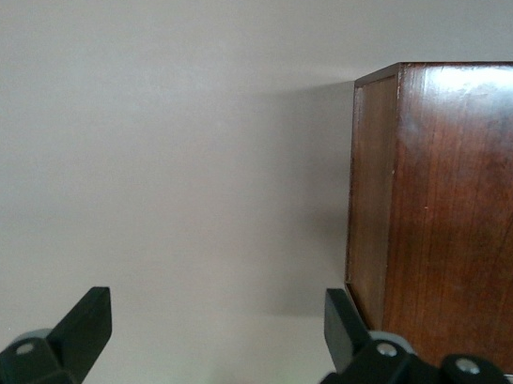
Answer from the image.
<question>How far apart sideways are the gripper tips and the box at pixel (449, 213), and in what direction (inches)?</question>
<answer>right: 9.1 inches</answer>
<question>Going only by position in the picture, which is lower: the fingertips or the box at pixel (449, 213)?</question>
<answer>the fingertips</answer>
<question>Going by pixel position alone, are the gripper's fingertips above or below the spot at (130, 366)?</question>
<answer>above</answer>
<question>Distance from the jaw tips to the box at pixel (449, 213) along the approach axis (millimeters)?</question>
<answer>221 millimeters</answer>
